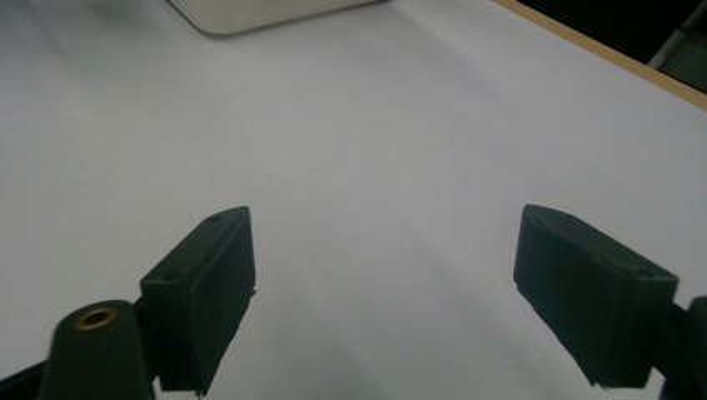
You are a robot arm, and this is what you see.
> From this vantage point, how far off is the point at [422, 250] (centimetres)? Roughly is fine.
Roughly 18 cm
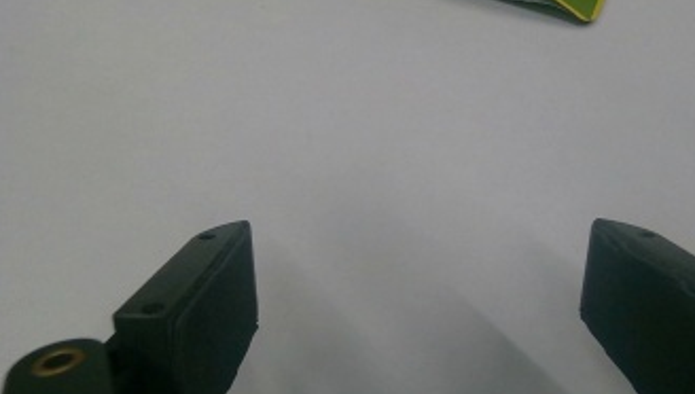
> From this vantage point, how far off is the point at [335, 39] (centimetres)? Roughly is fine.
Roughly 19 cm
